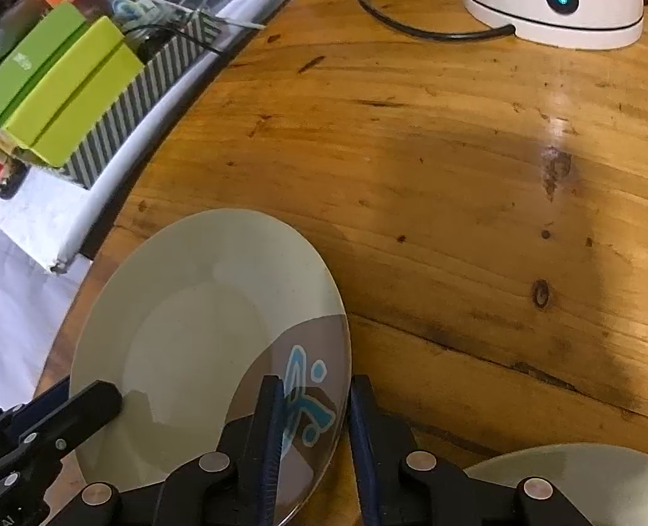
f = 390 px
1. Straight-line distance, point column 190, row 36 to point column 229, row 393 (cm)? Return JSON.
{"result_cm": 35.4}
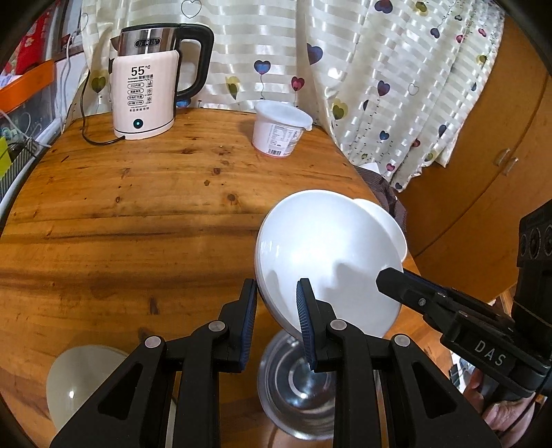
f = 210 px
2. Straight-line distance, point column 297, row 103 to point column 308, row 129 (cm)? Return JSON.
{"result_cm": 30.2}
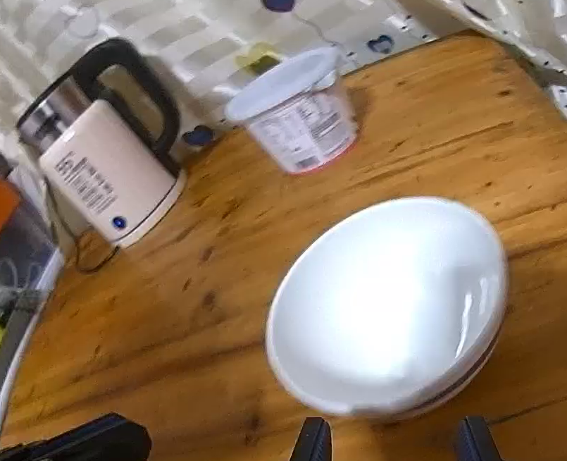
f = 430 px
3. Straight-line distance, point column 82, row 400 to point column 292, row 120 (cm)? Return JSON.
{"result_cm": 34.2}
